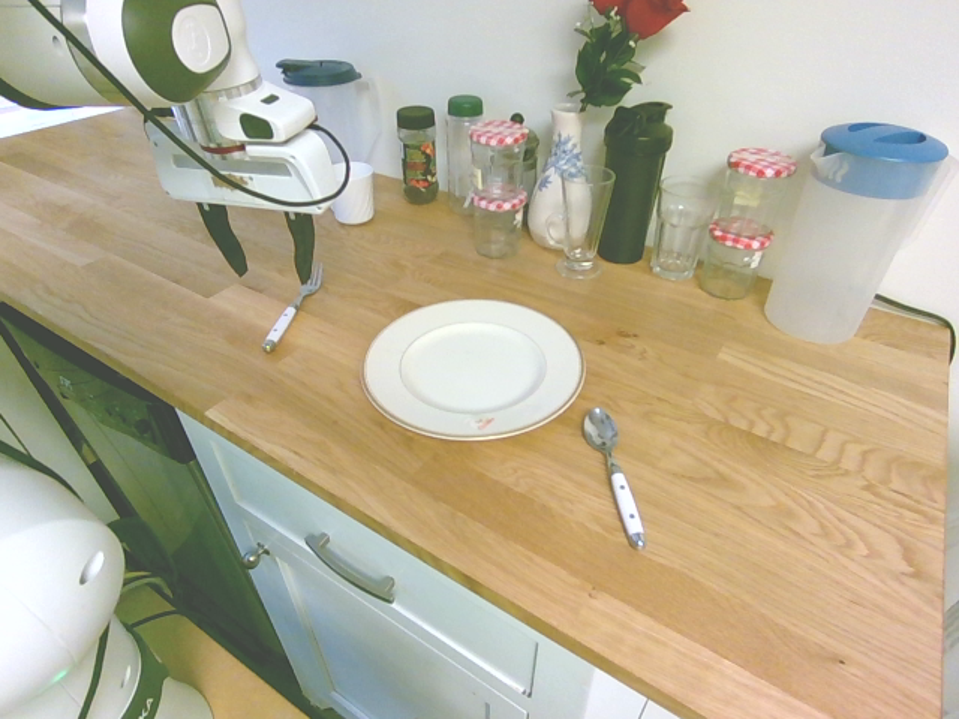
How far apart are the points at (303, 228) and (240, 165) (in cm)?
8.5
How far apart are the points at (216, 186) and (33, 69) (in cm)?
19.0
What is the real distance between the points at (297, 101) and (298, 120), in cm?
3.1
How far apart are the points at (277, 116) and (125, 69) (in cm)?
13.2
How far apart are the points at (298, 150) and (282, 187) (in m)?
0.05
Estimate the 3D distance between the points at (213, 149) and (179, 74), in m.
0.13
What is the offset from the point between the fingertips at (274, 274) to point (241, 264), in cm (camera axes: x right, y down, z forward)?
-3.9, -1.3, 0.1
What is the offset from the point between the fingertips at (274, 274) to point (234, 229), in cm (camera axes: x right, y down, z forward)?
-3.9, -4.9, -2.0
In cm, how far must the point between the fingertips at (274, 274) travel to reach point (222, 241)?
6.6
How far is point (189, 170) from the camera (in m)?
0.62
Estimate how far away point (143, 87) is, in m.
0.45
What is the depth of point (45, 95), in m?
0.46
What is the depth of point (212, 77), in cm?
46.9
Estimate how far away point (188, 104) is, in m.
0.54
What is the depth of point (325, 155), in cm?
58.9
